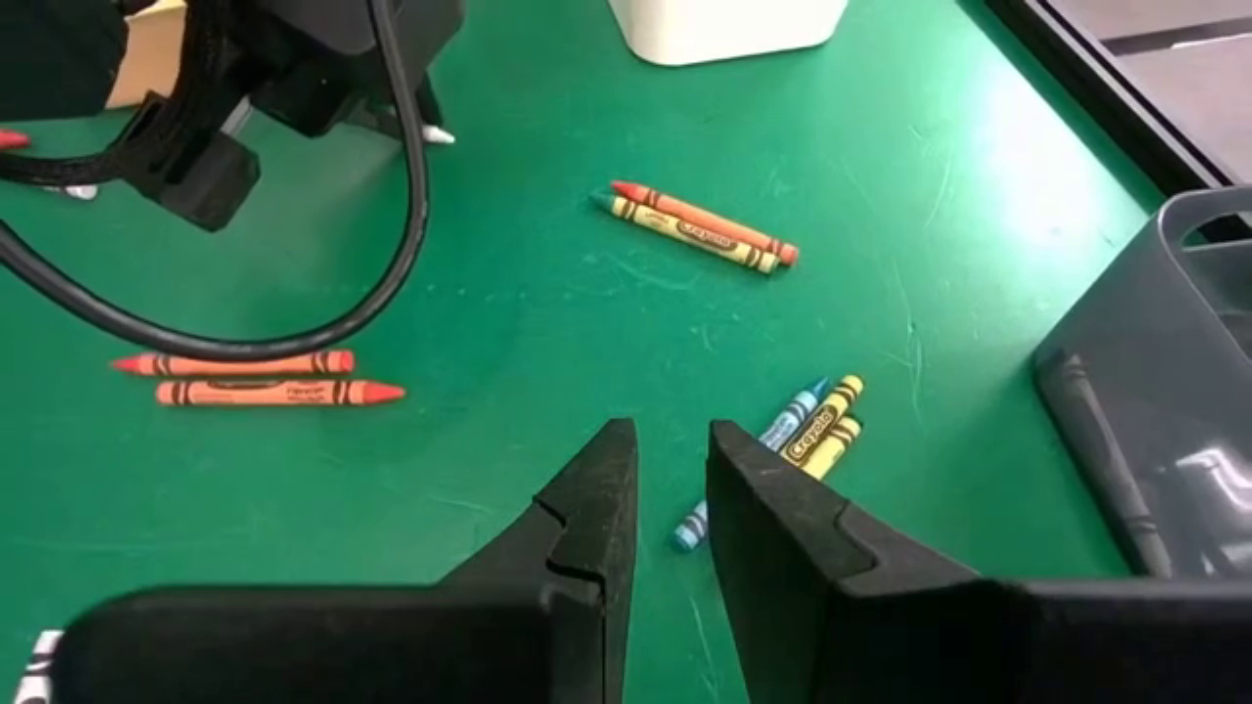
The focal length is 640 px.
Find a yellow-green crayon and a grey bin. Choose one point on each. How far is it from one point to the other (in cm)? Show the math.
Yellow-green crayon: at (662, 223), depth ≈ 28.7 cm
Grey bin: at (1141, 358), depth ≈ 20.9 cm
Offset in the image plane ≈ 16.6 cm
Depth offset = 28.7 - 20.9 = 7.8 cm
Distance = √(offset in the image plane² + depth offset²) = √(16.6² + 7.8²) = 18.3 cm
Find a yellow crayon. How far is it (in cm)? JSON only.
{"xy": [846, 433], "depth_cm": 23.9}
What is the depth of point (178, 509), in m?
0.223
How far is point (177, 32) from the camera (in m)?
0.289
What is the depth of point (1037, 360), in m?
0.261
